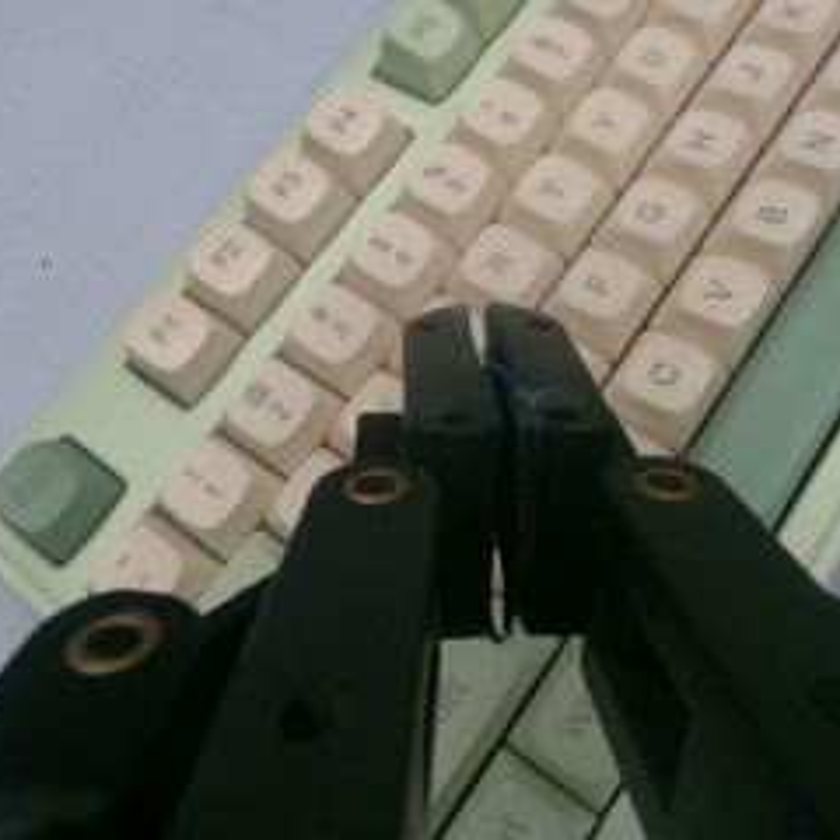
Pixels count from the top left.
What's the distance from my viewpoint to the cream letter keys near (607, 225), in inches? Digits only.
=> 5.7
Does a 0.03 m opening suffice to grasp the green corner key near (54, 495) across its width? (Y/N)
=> Y
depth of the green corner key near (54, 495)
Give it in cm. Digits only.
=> 13.8
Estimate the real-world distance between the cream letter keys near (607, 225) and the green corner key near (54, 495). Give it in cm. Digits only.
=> 11.5
